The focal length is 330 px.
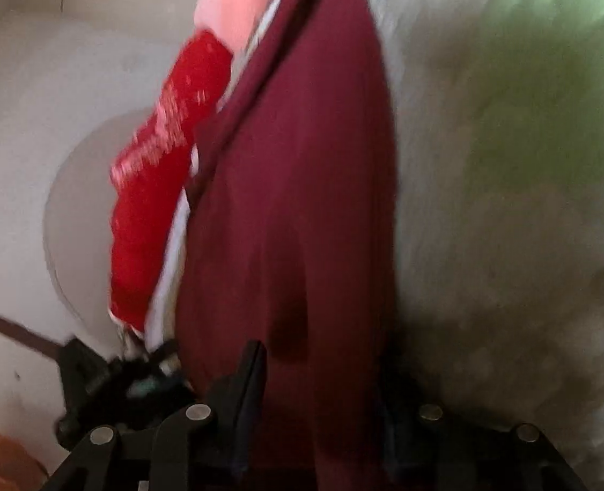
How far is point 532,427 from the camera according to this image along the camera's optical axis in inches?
2.33

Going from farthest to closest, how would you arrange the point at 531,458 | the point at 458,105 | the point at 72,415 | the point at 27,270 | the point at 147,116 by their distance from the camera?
the point at 147,116, the point at 27,270, the point at 72,415, the point at 458,105, the point at 531,458

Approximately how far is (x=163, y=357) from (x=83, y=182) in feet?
5.381

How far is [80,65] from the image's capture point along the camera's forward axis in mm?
1627

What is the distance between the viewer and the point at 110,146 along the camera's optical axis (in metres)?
1.623

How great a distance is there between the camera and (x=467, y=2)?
0.072 m

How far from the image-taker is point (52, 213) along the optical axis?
134.5cm

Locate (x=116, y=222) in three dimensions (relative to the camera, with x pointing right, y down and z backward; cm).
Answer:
(-43.4, -5.8, -68.6)

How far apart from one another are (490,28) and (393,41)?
5.1cm

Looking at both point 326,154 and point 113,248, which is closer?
point 326,154

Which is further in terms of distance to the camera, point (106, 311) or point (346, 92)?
point (106, 311)

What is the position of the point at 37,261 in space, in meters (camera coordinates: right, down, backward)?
(-1.307, 0.059, -1.248)

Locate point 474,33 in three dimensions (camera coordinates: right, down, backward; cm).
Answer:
(4.8, -6.1, -7.0)

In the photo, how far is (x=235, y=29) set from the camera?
591 millimetres

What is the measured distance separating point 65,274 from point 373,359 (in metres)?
1.694

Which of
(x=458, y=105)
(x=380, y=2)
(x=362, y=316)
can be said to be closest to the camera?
(x=458, y=105)

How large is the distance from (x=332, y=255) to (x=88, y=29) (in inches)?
111.41

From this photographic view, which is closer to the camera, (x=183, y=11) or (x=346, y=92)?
(x=346, y=92)

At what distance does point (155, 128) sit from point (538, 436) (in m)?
0.876

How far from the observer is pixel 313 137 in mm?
143

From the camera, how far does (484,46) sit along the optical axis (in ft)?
0.219

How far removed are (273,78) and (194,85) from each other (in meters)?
0.624

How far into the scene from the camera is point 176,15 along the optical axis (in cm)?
187.1
